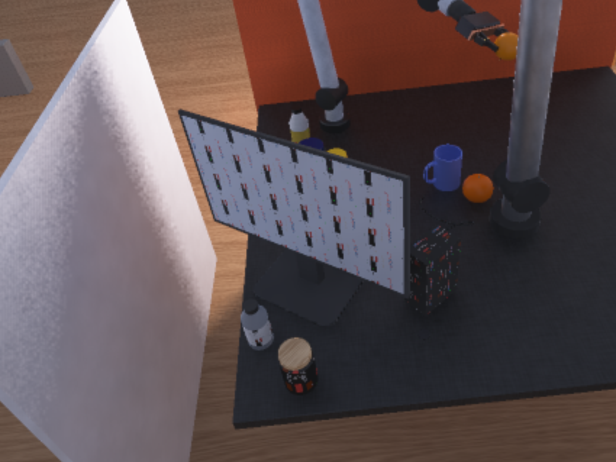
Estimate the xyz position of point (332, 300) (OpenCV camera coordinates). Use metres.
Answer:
(0.056, 0.154, 1.215)

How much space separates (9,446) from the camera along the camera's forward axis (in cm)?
194.6

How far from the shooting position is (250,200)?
1155 millimetres

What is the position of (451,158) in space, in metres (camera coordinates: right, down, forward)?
(0.391, -0.197, 1.430)

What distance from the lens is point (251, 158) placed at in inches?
41.36

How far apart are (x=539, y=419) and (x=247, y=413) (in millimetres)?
1136

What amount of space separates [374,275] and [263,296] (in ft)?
0.965

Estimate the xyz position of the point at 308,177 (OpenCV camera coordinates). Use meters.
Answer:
(0.000, -0.100, 0.991)

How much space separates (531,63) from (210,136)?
640 mm

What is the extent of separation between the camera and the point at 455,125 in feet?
5.360

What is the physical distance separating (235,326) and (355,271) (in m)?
1.161

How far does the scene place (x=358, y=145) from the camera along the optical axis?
5.317 feet

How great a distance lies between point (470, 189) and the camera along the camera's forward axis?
1345 mm

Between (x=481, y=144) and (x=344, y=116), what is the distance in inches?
17.09

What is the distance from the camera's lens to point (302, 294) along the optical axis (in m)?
1.237

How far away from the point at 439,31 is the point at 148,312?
1245mm

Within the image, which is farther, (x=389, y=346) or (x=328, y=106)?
(x=328, y=106)

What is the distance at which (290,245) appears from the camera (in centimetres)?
118.5

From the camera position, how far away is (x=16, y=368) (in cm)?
96.6
